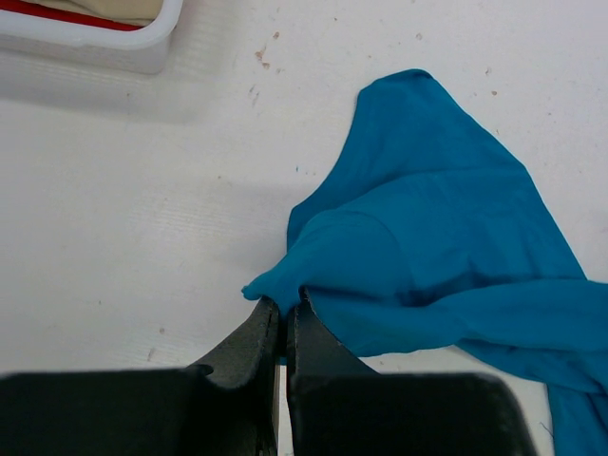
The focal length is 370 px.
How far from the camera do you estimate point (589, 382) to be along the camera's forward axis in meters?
0.36

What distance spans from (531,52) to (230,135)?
1.211 ft

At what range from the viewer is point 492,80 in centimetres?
42.4

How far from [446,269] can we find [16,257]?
1.325 feet

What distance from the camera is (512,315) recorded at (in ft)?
1.18

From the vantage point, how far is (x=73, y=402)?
0.105 ft

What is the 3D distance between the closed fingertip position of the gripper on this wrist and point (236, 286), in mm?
216

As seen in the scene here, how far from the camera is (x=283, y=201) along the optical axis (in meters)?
0.37

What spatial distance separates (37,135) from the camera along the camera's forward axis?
0.35 meters

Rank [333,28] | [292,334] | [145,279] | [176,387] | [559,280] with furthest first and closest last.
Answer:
[333,28]
[559,280]
[145,279]
[292,334]
[176,387]

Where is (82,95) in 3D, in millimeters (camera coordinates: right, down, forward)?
(-226, -134, 362)

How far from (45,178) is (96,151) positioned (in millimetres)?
52

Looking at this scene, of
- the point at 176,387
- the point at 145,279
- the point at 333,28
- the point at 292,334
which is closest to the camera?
the point at 176,387

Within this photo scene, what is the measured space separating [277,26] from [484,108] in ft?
0.82

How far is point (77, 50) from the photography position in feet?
1.11

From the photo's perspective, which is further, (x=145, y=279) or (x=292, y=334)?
(x=145, y=279)

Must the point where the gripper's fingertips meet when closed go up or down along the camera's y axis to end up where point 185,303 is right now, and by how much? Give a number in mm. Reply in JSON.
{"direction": "down", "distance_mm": 43}

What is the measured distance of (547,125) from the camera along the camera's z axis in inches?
16.70

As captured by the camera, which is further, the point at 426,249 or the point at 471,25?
the point at 471,25

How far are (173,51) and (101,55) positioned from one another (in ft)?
0.23

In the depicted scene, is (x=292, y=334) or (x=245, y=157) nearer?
(x=292, y=334)

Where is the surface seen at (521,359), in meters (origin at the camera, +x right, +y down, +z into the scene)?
(0.210, 0.128, 0.364)

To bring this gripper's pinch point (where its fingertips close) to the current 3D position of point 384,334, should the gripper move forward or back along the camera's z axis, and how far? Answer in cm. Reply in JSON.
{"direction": "forward", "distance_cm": 18.3}

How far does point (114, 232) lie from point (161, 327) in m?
0.10

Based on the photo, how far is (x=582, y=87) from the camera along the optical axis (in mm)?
438

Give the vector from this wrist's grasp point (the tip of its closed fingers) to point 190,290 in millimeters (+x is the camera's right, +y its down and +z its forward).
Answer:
(-105, 31, 200)

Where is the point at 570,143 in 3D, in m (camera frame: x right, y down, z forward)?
(0.302, -0.101, 0.424)
